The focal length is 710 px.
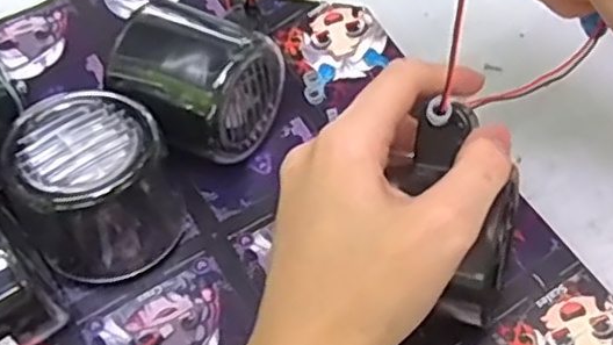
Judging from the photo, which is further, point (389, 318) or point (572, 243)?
point (572, 243)

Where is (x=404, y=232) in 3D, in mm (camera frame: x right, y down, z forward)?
(29, 18, 207)

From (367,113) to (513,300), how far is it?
0.101 meters

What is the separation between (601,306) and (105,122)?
0.203 meters

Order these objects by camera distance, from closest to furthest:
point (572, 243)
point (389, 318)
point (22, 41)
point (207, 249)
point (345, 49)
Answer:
point (389, 318) < point (572, 243) < point (207, 249) < point (345, 49) < point (22, 41)

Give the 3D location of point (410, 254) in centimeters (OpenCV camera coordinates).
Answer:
(3.1, 2.4, 20.6)

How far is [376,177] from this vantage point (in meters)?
0.222

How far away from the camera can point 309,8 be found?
0.359 meters

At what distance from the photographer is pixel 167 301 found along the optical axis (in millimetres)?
294

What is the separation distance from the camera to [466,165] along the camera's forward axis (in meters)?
0.217

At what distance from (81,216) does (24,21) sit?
0.161m

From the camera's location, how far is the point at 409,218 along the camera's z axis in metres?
0.208

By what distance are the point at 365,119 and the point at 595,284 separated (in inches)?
4.62

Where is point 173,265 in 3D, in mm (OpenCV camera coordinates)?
(-54, 38, 303)

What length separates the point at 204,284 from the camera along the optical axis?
296 mm

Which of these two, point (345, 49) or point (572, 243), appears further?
point (345, 49)

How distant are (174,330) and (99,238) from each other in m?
0.046

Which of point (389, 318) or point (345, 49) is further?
point (345, 49)

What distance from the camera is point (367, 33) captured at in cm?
34.5

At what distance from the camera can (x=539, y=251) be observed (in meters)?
0.278

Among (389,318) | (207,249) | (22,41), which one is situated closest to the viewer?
(389,318)

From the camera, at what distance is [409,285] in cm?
20.6
